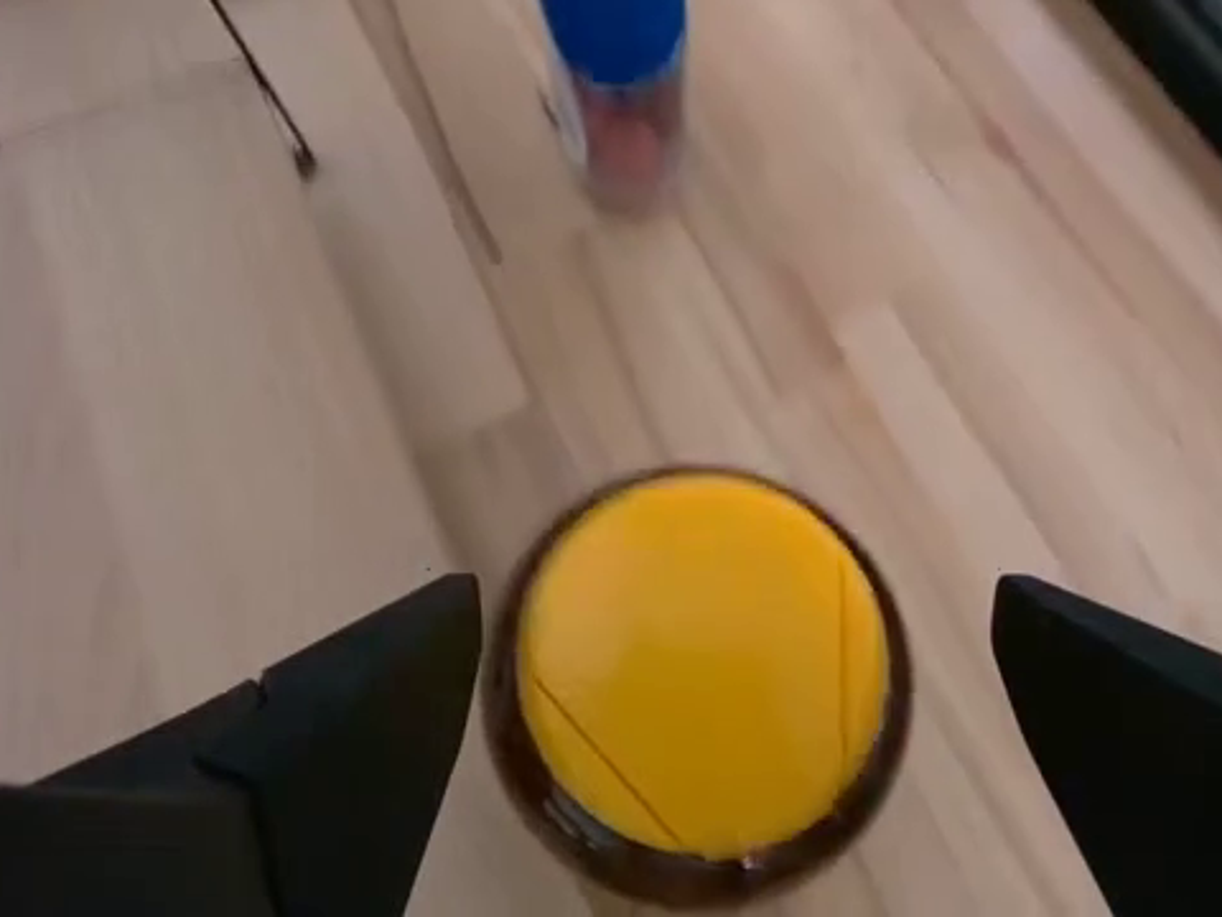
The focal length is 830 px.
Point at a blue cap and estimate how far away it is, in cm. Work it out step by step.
Position in the image: (614, 36)
Edge pixels: (556, 43), (681, 43)
Apparent size = 681 - 556 = 125 px
Real size: about 3.3 cm
Distance = focal length * real size / apparent size = 830 * 3.3 / 125 = 21.9 cm
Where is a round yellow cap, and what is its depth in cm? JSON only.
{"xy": [701, 640], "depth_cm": 10.4}
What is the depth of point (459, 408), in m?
0.259
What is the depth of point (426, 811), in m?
0.090
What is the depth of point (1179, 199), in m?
0.280
